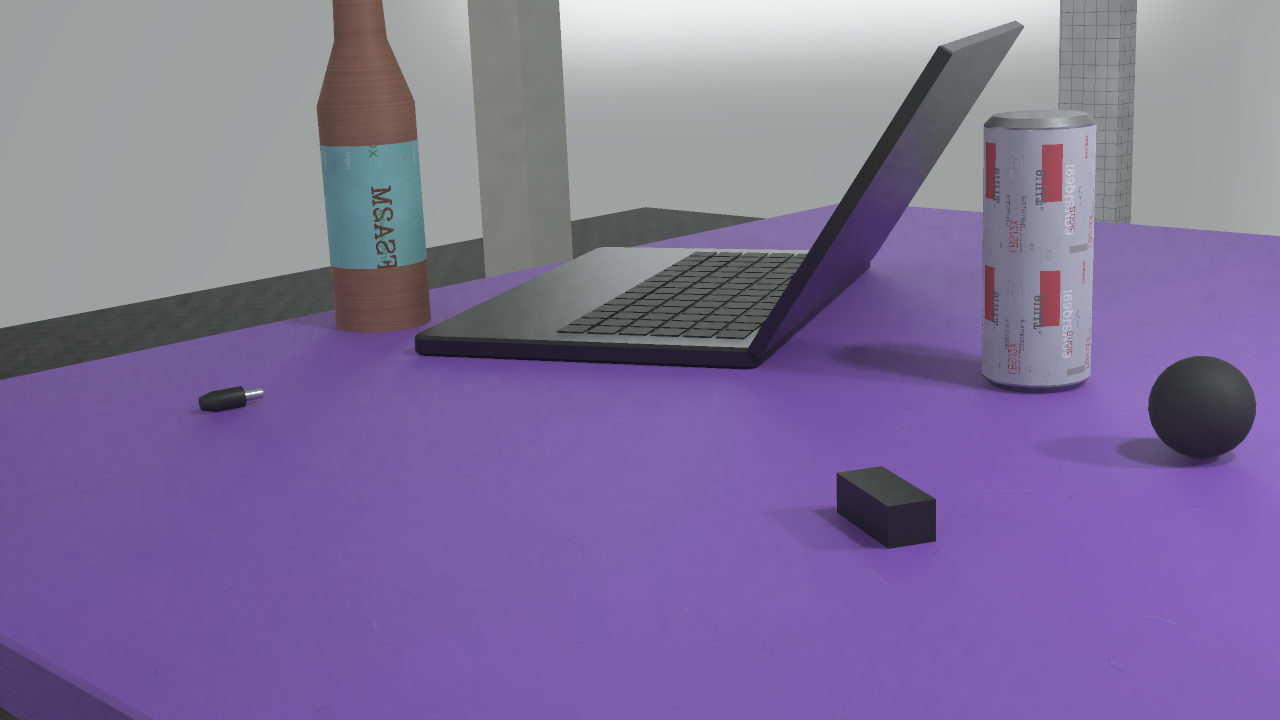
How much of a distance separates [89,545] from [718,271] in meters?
0.537

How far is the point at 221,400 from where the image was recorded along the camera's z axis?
0.814 metres

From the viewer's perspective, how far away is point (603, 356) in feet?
2.894

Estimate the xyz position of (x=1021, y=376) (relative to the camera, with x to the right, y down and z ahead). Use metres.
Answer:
(0.187, 0.008, 0.782)

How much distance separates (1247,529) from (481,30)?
64.22 inches

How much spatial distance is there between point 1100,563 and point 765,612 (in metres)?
0.124

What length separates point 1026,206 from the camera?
762 millimetres

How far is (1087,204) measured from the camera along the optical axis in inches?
30.20

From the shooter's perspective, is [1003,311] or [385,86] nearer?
[1003,311]

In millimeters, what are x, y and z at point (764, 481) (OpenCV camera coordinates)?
(52, 51, 668)

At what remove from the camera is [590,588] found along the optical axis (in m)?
0.559

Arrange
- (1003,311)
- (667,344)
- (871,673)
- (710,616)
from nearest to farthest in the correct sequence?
(871,673), (710,616), (1003,311), (667,344)

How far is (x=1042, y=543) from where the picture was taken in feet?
1.914

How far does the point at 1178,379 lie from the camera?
0.660 meters

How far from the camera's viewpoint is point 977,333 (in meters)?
0.918

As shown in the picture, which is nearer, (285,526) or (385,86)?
(285,526)

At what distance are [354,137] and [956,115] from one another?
1.236ft

